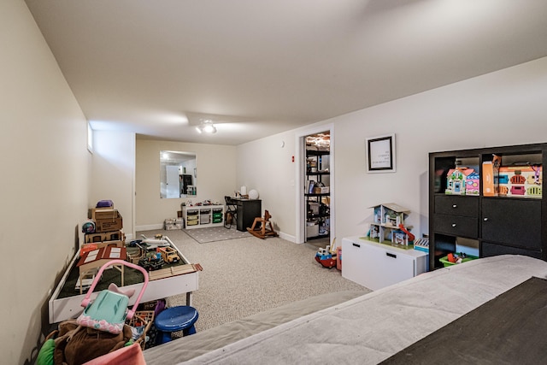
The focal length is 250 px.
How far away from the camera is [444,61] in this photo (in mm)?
2088

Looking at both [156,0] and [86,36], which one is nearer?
[156,0]

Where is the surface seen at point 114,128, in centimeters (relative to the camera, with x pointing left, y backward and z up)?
(300, -476, 101)

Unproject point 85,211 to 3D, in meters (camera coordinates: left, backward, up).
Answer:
(2.99, -4.01, -0.46)

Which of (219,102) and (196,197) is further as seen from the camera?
(196,197)

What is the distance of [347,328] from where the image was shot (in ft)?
2.49

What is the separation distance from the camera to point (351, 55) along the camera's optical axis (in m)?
2.00

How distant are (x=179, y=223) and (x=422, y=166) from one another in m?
5.68

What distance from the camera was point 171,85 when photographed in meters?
2.62

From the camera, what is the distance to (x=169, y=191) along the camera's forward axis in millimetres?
6695

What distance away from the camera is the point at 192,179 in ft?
22.7

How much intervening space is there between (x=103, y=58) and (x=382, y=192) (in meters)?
3.28

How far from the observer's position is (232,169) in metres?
7.46

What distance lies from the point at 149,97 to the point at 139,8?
68.3 inches

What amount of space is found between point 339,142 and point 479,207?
210cm

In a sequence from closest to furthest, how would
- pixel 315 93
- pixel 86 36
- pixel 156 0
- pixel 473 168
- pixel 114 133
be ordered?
1. pixel 156 0
2. pixel 86 36
3. pixel 473 168
4. pixel 315 93
5. pixel 114 133

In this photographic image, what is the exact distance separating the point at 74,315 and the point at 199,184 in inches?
212

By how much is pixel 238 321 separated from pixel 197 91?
7.84 ft

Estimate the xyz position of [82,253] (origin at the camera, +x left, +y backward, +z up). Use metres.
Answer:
(1.56, -2.06, -0.58)

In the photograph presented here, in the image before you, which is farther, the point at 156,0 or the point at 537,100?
the point at 537,100

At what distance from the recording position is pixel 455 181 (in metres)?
2.38

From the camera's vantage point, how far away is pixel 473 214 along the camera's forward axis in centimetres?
220

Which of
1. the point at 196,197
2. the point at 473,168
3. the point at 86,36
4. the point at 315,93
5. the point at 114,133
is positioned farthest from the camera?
the point at 196,197
